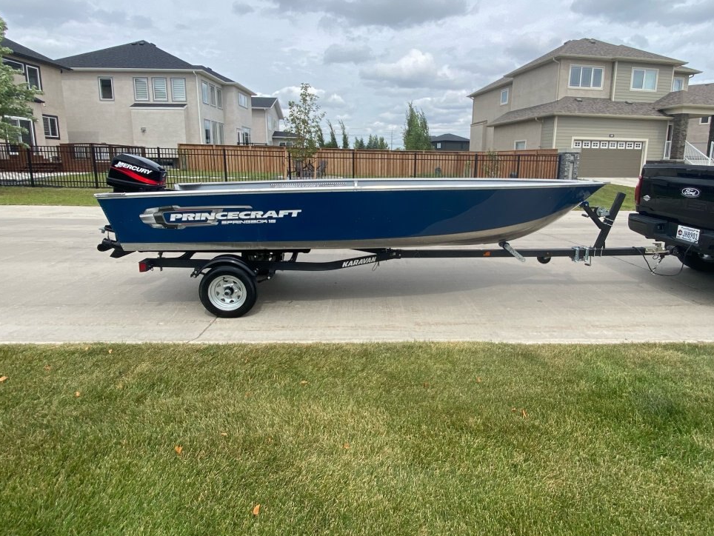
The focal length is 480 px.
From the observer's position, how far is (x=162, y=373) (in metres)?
3.73

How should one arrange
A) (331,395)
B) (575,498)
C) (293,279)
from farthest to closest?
(293,279) → (331,395) → (575,498)

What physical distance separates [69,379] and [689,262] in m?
7.30

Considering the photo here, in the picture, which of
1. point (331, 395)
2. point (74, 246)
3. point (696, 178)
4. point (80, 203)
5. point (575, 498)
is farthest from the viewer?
point (80, 203)

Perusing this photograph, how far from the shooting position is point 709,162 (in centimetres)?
2366

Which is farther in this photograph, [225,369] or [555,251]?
[555,251]

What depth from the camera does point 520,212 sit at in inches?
191

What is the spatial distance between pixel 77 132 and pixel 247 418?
113ft

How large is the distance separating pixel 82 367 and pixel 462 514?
304 cm

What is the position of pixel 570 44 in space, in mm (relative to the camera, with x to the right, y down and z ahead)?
(12357, -12963, 26068)

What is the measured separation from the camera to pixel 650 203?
571cm

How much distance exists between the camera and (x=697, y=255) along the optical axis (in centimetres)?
647

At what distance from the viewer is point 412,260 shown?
26.2 feet

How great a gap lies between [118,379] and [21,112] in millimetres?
16110

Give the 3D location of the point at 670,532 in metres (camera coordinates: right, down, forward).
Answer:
(1.41, 1.18, 2.16)

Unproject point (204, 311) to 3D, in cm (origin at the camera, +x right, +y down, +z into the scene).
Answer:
(-165, 46, 537)

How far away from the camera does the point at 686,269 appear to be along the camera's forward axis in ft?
22.4

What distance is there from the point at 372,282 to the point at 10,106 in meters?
15.2

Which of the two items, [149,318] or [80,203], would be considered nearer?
[149,318]

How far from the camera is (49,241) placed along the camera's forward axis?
29.9ft

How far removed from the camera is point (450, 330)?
4.66 metres

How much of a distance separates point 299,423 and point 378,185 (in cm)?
248

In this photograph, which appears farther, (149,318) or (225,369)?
(149,318)
